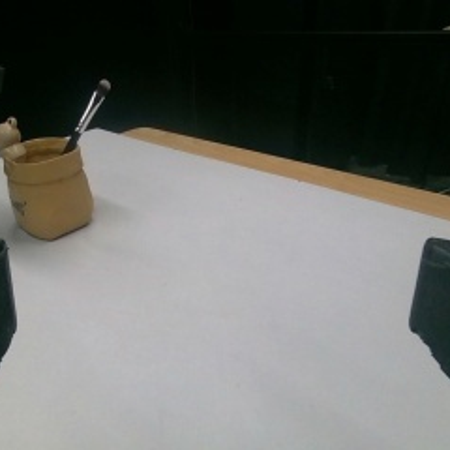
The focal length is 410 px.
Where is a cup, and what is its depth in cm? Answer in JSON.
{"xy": [45, 175], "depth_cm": 35.3}
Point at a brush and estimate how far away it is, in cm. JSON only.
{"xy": [74, 141], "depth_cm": 38.7}
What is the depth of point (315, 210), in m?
0.394
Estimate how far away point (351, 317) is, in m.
0.265
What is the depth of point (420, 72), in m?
1.596
